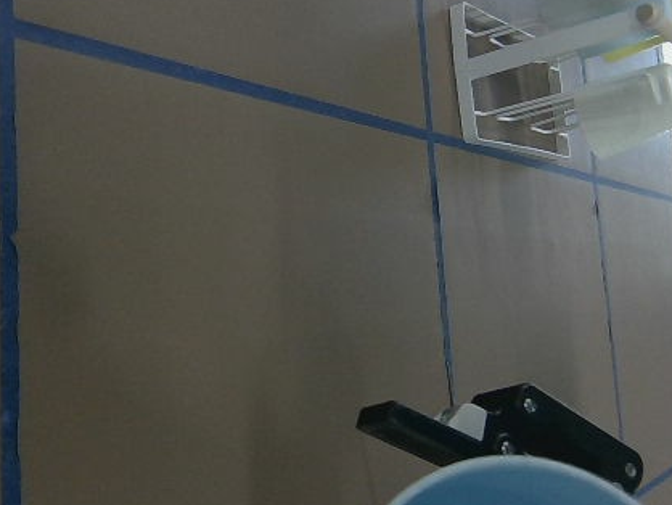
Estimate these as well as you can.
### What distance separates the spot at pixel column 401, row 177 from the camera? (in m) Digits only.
0.612

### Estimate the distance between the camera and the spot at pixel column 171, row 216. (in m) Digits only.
0.415

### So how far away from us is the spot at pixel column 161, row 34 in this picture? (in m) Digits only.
0.423

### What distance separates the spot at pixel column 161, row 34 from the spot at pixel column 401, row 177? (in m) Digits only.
0.251

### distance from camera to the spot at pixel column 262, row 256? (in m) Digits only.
0.472

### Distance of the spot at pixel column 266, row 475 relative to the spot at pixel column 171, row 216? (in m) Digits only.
0.169

